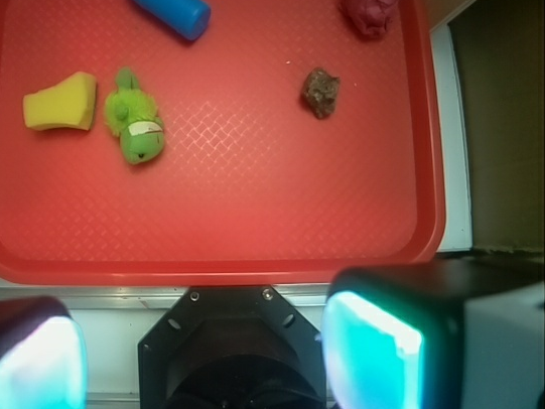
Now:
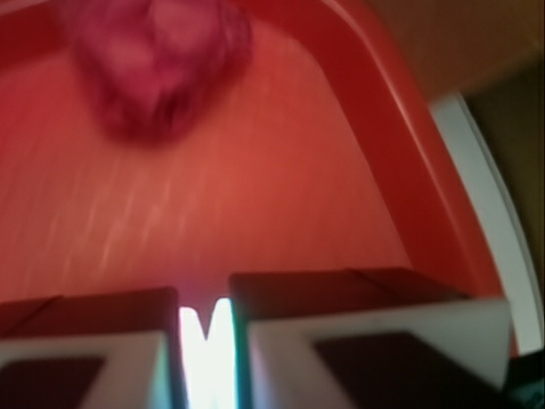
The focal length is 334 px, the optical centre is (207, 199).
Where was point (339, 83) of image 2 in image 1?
[404, 15]
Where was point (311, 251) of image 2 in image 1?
[375, 61]
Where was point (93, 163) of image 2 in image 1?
[318, 10]
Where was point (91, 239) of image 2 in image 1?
[311, 30]
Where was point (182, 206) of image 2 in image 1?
[340, 32]
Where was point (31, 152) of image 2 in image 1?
[302, 0]
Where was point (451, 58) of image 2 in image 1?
[438, 11]
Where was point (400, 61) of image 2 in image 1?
[425, 11]
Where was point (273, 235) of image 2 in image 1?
[365, 51]
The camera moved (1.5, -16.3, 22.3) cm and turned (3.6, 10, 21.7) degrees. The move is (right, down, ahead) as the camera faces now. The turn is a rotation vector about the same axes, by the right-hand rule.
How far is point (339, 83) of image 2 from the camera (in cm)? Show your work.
In image 1: (404, 15)
Lens distortion: too large to triangulate
Depth by eye ~ 10.7 cm
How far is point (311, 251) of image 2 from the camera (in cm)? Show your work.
In image 1: (375, 61)
Lens distortion: too large to triangulate
Depth by eye ~ 10.3 cm
